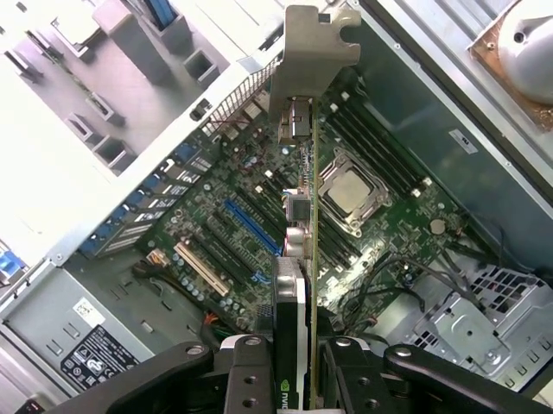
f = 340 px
I'd like the distance from the camera to the green motherboard at pixel column 217, row 250. [mm] 429 millimeters
Could you check which is nearer to the camera, point column 305, row 72 or point column 68, row 132? point column 305, row 72
I want the one farther from the camera, point column 320, row 43 or point column 407, row 26. point column 407, row 26
depth from camera for point column 233, row 385
[mm] 84 millimeters
Estimate the distance between the camera and point column 248, row 367. [mm] 93 millimeters
Estimate depth: point column 482, row 185. [mm] 351 millimeters
distance from point column 320, row 43 to the green motherboard at pixel column 217, row 250? [mm] 346 millimeters
In three-dimensional space, how far apart are point column 68, row 132 and point column 248, row 367? [mm] 457 millimeters
